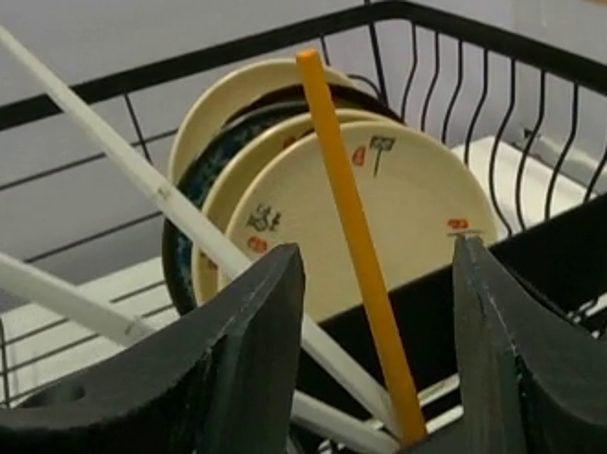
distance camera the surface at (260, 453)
10.4 centimetres.
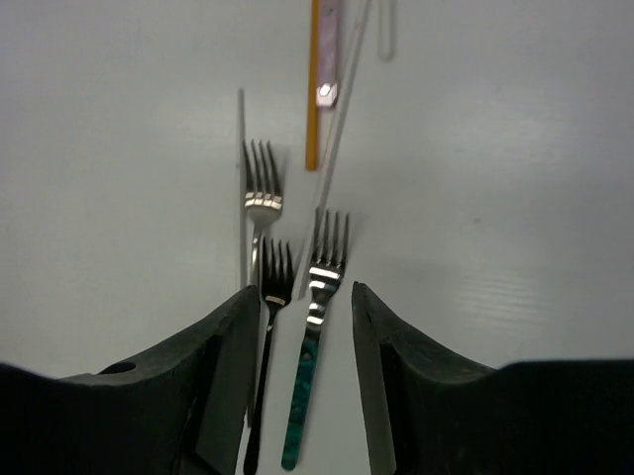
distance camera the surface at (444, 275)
25.6 centimetres.
